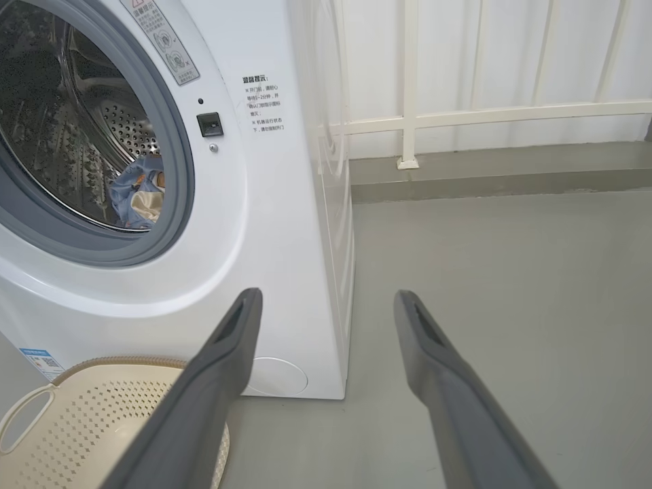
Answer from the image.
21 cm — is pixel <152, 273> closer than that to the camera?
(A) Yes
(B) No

(B)

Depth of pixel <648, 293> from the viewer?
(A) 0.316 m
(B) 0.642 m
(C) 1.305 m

(B)

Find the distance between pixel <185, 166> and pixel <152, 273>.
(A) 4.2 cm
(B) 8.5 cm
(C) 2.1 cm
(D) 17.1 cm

(D)

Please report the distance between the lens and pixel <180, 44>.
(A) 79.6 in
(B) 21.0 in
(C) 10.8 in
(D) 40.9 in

(C)

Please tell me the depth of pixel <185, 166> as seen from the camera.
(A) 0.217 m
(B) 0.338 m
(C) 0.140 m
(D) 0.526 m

(B)

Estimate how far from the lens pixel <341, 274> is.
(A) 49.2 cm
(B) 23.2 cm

(A)

